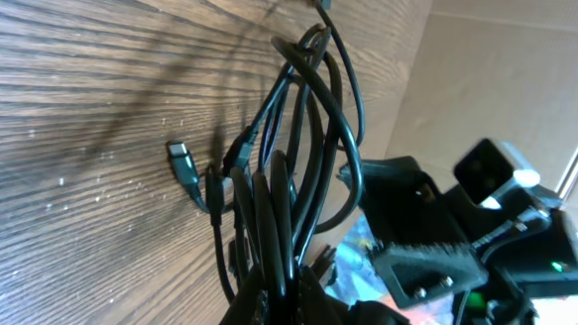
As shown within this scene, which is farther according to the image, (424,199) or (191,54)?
(424,199)

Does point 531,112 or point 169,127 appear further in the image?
point 531,112

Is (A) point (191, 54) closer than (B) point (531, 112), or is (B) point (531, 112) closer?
(A) point (191, 54)

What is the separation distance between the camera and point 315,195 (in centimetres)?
10.8

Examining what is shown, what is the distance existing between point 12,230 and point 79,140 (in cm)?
4.0

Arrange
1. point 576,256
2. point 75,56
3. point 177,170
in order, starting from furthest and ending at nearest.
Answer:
1. point 576,256
2. point 177,170
3. point 75,56

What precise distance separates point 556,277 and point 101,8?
36.6 centimetres

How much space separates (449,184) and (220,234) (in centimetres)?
83.6

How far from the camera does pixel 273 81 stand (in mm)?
246

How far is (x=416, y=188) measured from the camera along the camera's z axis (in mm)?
286

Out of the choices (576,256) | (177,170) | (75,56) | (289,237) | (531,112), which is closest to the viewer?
(289,237)

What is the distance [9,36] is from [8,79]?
0.013 metres

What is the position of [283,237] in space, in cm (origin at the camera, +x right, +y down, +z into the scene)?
(-0.2, 2.0, 8.6)

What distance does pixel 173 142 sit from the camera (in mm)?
173

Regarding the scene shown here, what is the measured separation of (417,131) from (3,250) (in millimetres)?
929

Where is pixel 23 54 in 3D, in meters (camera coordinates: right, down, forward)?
(-0.084, -0.034, 0.101)

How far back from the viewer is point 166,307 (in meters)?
0.216

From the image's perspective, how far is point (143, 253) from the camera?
0.180m

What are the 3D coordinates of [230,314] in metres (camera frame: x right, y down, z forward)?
(-0.012, 0.030, 0.064)

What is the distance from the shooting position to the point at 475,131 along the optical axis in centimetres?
84.6

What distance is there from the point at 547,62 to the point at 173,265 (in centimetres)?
92.0

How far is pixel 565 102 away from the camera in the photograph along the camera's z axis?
75.2cm

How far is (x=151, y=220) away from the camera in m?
0.177
